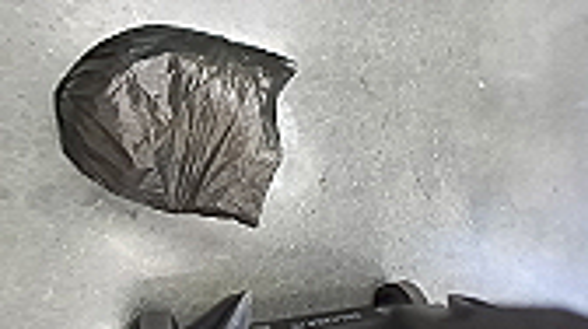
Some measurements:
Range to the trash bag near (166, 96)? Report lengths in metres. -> 0.431 metres
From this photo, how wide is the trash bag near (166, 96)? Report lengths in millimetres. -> 303 millimetres
